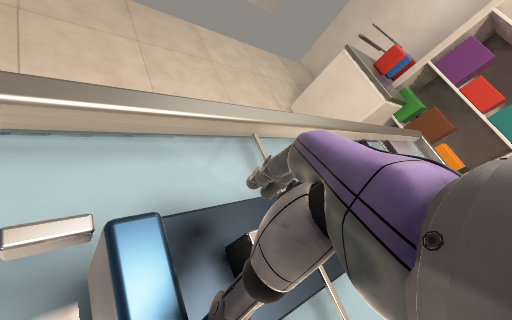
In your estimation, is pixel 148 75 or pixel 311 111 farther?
pixel 311 111

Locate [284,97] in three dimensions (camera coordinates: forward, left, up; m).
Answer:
(2.494, -0.300, 0.657)

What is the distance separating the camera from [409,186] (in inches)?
2.38

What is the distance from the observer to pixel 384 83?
1856mm

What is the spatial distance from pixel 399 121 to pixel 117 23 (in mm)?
2299

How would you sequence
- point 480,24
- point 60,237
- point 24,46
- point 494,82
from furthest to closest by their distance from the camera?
point 494,82, point 480,24, point 24,46, point 60,237

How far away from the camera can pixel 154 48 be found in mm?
1734

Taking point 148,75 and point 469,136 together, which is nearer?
point 148,75

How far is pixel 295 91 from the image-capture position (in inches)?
108.09

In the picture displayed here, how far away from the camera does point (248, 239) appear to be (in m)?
0.23

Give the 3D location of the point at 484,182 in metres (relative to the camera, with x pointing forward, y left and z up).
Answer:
(0.047, -0.045, -0.004)

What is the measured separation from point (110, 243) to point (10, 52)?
157.0 cm

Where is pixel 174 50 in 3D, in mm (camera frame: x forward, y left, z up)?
(1860, 639, 858)

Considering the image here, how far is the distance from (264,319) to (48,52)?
163.2 cm

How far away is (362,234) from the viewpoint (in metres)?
0.06

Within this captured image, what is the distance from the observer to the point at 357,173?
7.4 centimetres

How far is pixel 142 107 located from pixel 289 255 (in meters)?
0.26

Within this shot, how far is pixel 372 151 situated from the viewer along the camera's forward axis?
8.7 cm

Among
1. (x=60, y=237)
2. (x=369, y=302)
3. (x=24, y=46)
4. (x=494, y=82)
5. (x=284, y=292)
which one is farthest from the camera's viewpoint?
(x=494, y=82)

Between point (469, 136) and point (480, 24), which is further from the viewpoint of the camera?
point (469, 136)

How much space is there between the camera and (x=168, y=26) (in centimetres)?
200.4

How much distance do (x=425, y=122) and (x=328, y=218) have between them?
225.0 cm

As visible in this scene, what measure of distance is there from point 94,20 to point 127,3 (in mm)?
445
